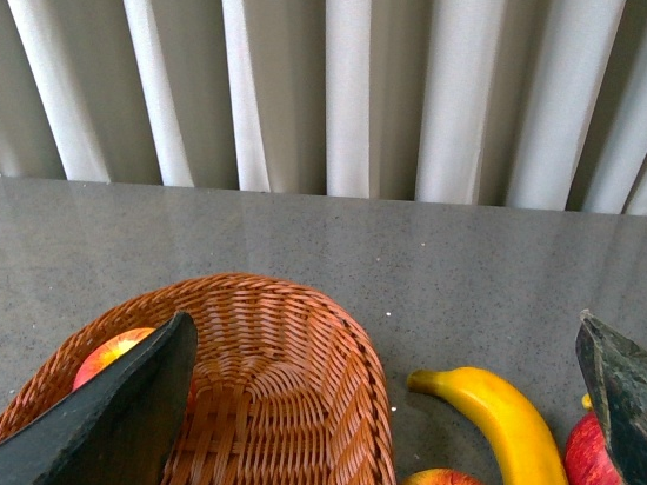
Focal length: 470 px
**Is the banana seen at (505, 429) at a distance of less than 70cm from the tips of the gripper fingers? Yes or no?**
yes

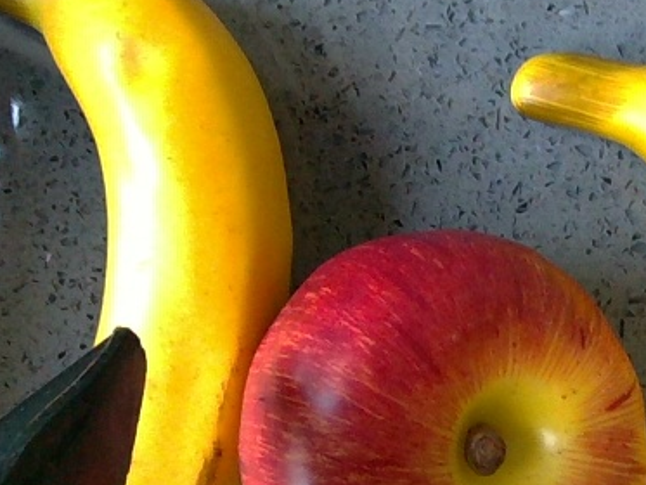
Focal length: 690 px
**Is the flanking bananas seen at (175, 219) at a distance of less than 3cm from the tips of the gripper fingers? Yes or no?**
no

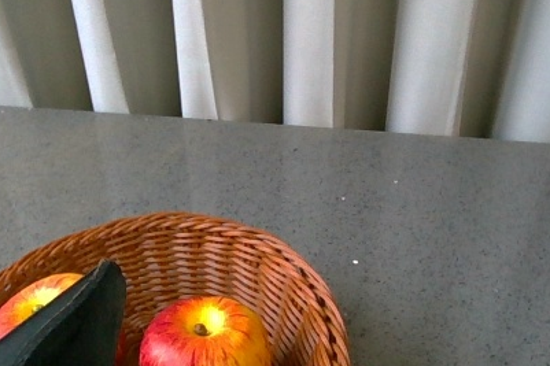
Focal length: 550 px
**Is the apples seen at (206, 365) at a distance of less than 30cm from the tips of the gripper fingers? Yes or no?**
yes

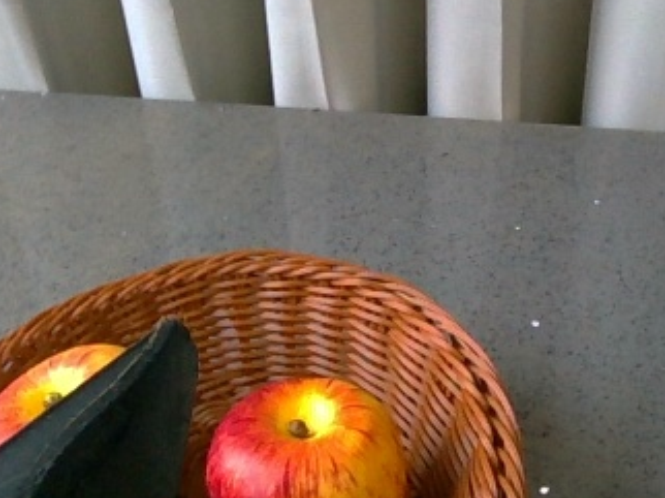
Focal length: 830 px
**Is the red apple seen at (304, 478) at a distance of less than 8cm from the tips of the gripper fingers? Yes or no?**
no

